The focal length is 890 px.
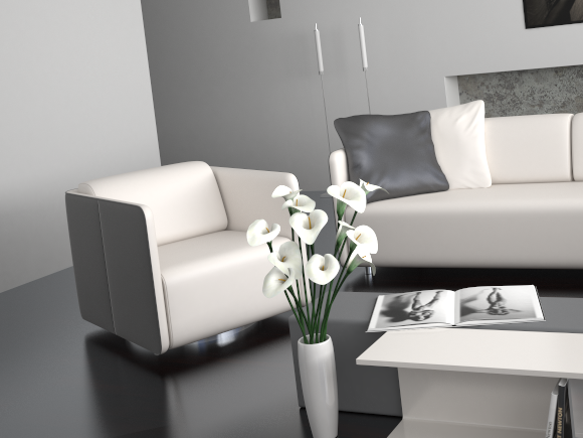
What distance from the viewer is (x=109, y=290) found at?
158 inches

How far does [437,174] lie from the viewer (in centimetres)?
466

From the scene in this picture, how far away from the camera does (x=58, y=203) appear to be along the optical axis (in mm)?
5685

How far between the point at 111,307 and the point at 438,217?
1.59 meters

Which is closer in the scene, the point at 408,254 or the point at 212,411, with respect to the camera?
the point at 212,411

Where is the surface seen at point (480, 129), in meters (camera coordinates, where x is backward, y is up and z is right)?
(-4.74, 0.48, 1.03)

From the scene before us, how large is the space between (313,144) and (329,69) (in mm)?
655

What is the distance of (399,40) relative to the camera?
22.4ft

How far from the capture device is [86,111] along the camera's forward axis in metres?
5.87

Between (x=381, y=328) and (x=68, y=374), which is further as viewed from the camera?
(x=68, y=374)

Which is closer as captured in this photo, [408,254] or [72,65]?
[408,254]

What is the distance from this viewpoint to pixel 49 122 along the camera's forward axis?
5.60 metres

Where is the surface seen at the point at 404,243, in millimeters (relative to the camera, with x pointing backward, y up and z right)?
(-4447, -118, 565)

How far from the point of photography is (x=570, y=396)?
7.67 ft

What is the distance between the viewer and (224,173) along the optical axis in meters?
4.40

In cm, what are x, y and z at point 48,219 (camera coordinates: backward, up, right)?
(-562, 1, -150)

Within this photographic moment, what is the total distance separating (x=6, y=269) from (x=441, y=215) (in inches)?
103

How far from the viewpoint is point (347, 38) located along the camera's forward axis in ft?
23.2

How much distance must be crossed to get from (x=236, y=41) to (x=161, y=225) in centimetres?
372

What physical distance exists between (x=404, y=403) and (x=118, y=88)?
3891 mm

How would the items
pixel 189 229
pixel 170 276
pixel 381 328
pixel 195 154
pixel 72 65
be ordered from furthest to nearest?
pixel 195 154 → pixel 72 65 → pixel 189 229 → pixel 170 276 → pixel 381 328

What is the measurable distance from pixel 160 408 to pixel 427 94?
13.7 ft

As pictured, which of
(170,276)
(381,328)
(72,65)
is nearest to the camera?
(381,328)
